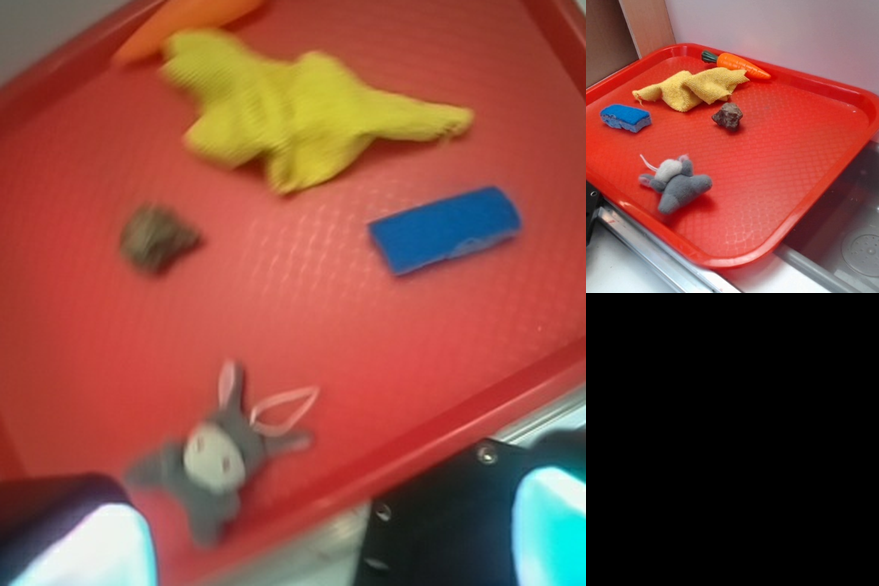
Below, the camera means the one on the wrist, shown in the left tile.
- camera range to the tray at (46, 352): 11.4 inches
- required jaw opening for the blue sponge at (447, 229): 1.1 inches
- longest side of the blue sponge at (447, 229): 2.8 inches
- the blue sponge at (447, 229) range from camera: 9.8 inches
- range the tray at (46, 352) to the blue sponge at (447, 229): 9.4 inches
